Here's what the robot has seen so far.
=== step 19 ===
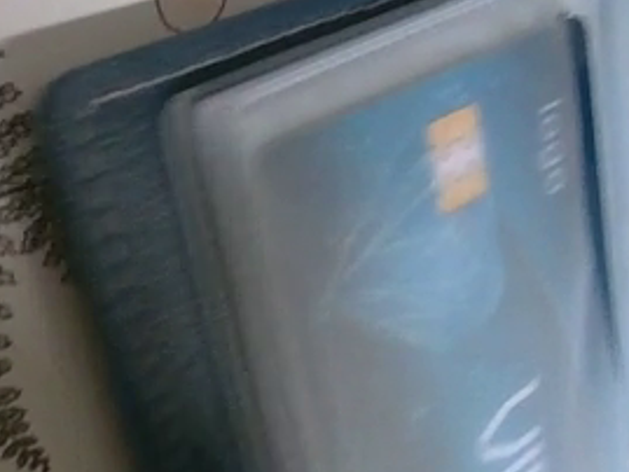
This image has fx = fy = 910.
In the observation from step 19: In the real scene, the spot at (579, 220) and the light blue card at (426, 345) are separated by 30 mm, point to point.
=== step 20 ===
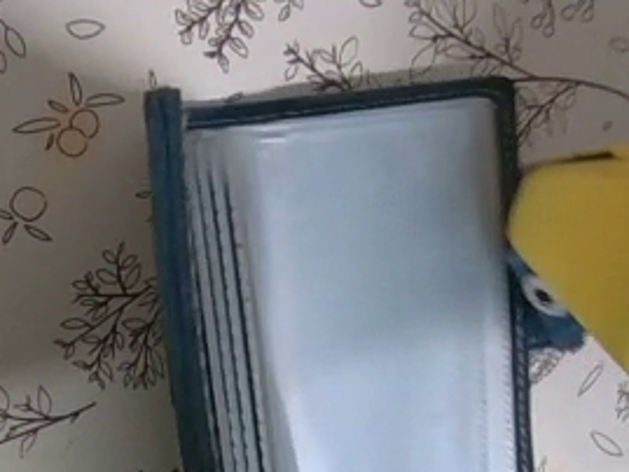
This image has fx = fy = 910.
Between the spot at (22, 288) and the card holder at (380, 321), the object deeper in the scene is the card holder at (380, 321).
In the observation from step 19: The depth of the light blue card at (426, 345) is 108 mm.
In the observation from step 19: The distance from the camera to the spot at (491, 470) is 120 mm.
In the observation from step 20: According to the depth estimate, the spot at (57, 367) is 148 mm from the camera.
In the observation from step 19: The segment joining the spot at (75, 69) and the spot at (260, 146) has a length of 19 mm.
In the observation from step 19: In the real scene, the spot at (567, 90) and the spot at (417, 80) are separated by 26 mm, point to point.
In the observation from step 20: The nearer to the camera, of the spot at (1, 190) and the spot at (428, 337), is the spot at (1, 190).
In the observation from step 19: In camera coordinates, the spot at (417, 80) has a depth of 102 mm.
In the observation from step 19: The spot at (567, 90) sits 119 mm from the camera.
